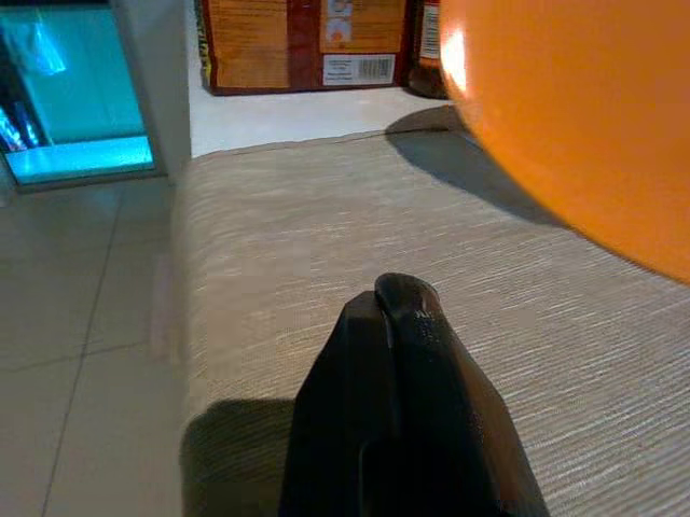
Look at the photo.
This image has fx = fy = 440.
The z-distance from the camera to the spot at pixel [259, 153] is 25.6 centimeters.
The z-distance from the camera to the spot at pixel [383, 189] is 21.5 centimeters.
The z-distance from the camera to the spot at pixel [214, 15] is 33.1 centimeters.
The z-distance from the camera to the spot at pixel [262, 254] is 16.9 centimeters.
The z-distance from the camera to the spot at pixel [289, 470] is 6.3 centimeters.
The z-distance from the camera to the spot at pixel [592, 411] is 11.0 centimeters.
